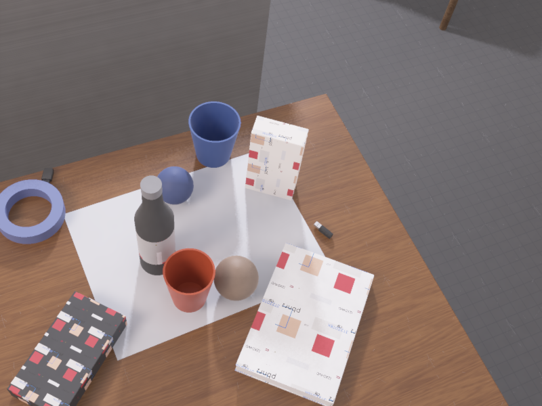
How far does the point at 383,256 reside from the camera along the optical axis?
3.977 feet

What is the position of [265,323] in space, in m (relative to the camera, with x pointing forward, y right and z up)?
(1.099, -0.009, -0.191)

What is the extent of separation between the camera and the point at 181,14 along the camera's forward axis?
1489mm

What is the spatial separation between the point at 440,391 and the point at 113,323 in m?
0.523

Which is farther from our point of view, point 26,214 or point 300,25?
point 300,25

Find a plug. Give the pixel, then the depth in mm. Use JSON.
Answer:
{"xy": [47, 174], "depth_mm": 1223}

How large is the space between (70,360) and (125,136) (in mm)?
834

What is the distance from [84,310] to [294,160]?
1.351 ft

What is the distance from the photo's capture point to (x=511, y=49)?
8.677ft

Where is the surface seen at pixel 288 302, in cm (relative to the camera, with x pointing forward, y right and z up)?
(112.2, 2.8, -16.1)

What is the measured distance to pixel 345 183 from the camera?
1286mm

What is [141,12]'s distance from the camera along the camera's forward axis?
1439 millimetres

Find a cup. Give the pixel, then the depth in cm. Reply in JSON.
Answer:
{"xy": [189, 278], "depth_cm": 113.8}

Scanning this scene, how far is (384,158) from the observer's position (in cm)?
231.1

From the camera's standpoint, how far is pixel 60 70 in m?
1.480

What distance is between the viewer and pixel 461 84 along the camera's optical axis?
8.271 ft

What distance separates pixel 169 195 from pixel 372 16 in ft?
5.701

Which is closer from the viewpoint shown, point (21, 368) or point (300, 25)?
point (21, 368)

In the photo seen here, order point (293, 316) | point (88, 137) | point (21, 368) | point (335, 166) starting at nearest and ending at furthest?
point (21, 368)
point (293, 316)
point (335, 166)
point (88, 137)
